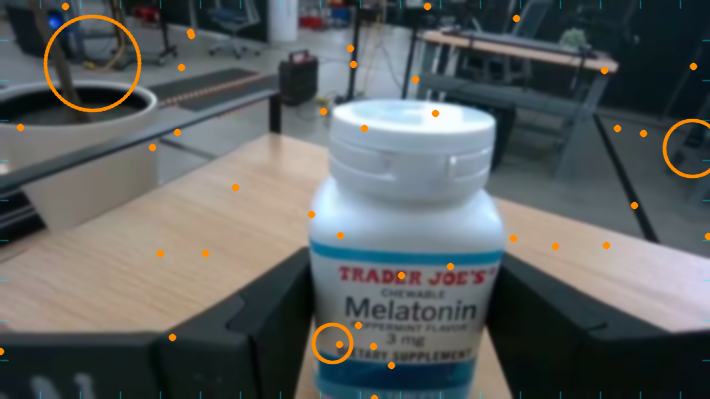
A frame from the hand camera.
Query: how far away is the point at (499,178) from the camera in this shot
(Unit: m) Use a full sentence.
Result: From the viewpoint of this photo, the point at (499,178) is 2.50 m away.
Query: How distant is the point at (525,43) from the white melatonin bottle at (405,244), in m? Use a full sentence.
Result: The estimated distance from the point at (525,43) to the white melatonin bottle at (405,244) is 2.87 m.
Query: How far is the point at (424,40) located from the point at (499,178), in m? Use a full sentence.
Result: Measured in 3D, the distance from the point at (424,40) to the point at (499,178) is 1.16 m.
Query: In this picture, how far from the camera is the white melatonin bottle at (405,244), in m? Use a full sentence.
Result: In this image, the depth of the white melatonin bottle at (405,244) is roughly 0.08 m.
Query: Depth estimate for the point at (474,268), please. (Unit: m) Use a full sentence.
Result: The point at (474,268) appears at a camera distance of 0.09 m.
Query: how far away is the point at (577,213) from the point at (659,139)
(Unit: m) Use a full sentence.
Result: The real-world distance between the point at (659,139) and the point at (577,213) is approximately 2.52 m.
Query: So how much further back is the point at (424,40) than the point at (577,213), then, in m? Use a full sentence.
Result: The range offset of the point at (424,40) beyond the point at (577,213) is 0.43 m.
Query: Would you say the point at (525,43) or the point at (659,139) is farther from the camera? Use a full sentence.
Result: From the camera's viewpoint, the farther of the point at (525,43) and the point at (659,139) is the point at (659,139).
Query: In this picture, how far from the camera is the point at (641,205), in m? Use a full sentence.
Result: The picture puts the point at (641,205) at a depth of 2.39 m.
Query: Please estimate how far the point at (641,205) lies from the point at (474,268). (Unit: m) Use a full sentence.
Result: The distance of the point at (641,205) from the point at (474,268) is about 2.97 m.
